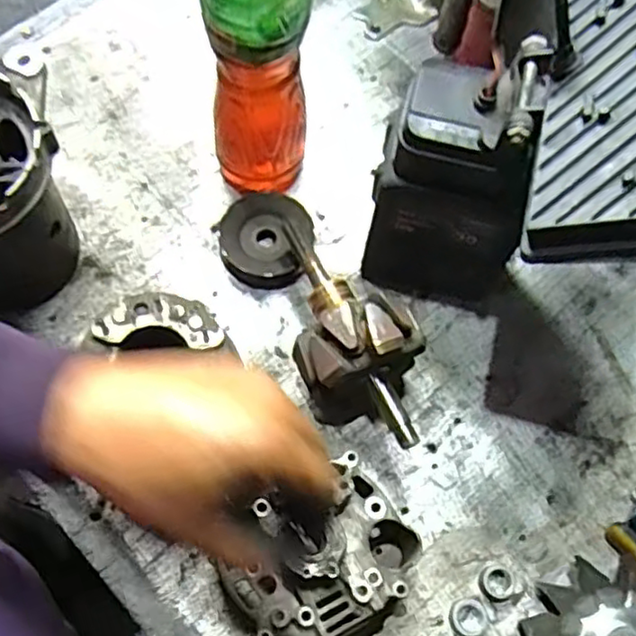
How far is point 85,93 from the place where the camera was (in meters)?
0.640

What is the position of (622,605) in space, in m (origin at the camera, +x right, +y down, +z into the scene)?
(0.210, 0.203, 0.440)

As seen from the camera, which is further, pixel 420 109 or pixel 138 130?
pixel 138 130

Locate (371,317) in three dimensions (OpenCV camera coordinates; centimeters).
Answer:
(3.4, 0.4, 45.3)

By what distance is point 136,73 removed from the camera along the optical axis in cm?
65.5

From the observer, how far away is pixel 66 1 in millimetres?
700

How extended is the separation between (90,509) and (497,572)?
12.18 inches

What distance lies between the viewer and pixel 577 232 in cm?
34.8

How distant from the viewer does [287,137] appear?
56.2cm

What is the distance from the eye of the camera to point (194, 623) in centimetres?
43.7

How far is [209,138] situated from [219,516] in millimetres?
438

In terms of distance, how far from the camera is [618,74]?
1.241 feet

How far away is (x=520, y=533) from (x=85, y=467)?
1.152ft

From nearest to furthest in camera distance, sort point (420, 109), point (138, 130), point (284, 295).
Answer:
point (420, 109) < point (284, 295) < point (138, 130)

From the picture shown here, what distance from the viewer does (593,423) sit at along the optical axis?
20.87 inches

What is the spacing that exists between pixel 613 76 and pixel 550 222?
90mm

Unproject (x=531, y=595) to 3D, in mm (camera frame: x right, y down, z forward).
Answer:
(156, 208, 465)

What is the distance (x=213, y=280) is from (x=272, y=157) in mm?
113

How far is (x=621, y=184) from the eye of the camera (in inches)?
13.47

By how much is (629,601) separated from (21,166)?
51.7 centimetres

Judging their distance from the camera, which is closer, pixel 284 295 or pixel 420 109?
pixel 420 109

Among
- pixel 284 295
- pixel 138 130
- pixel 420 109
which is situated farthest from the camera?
pixel 138 130
